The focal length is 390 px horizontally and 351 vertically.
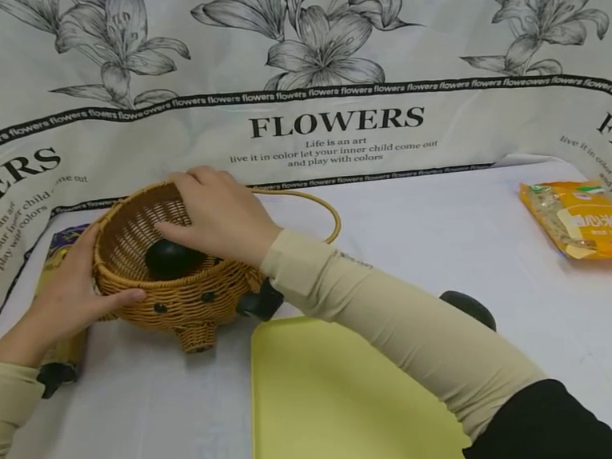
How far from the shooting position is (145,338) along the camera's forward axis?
21.23 inches

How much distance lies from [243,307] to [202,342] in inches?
4.95

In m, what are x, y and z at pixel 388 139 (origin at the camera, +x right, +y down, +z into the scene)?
(0.150, -0.183, 0.692)

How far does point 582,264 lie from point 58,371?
2.345ft

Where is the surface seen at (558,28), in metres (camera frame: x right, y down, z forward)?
(0.378, -0.333, 0.548)

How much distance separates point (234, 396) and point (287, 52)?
51.8cm

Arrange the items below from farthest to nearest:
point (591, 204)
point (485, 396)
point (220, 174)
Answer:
1. point (591, 204)
2. point (220, 174)
3. point (485, 396)

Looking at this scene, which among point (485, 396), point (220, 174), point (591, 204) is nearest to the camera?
point (485, 396)

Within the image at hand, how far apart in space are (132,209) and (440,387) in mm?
469

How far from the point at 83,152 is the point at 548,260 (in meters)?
0.767

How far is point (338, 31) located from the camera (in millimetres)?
538

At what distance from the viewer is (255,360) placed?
485 millimetres

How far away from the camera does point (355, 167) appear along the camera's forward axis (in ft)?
2.394

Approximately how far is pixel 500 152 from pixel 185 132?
58.9 cm

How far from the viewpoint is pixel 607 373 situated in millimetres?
462

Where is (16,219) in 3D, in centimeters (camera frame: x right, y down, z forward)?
(-45.1, -1.9, 61.6)

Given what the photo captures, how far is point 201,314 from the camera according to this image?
0.459 metres

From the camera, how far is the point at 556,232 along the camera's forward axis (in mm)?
593

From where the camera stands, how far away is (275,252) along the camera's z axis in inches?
12.71

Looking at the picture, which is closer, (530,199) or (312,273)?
(312,273)

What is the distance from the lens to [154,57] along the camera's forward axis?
1.700ft

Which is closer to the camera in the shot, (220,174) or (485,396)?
(485,396)
